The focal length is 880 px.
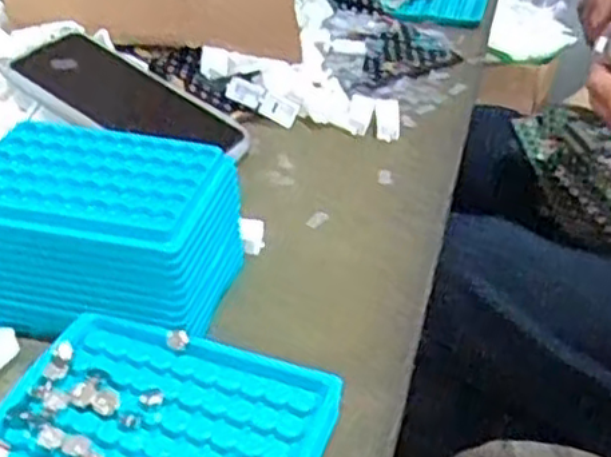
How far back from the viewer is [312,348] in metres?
0.463

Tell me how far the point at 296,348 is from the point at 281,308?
31 mm

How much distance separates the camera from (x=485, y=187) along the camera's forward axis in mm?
728

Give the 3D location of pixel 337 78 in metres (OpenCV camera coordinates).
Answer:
(0.025, -0.116, 0.676)

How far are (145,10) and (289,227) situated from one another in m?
0.237

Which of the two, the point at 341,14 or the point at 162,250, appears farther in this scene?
the point at 341,14

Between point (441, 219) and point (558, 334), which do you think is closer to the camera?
point (441, 219)

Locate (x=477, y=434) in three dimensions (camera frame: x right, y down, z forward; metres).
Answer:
(0.152, 0.182, 0.798)

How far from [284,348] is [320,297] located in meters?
0.044

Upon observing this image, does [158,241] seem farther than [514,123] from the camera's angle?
No

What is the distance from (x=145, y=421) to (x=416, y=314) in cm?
15.9

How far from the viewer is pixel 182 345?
1.363 feet

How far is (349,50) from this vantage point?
737 millimetres

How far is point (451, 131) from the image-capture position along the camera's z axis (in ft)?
2.165

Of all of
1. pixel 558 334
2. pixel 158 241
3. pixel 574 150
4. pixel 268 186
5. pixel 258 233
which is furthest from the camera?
pixel 574 150

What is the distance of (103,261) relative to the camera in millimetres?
421

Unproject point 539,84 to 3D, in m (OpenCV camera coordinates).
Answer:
(0.448, -0.276, 1.699)

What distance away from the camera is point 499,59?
159.9 cm

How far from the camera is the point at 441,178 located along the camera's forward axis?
0.592m

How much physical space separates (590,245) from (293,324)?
1.069 feet

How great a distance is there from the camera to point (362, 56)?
2.379 ft

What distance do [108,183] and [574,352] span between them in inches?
15.04

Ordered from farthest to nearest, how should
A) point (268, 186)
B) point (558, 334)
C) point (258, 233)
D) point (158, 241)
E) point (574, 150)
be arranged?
point (574, 150) → point (558, 334) → point (268, 186) → point (258, 233) → point (158, 241)
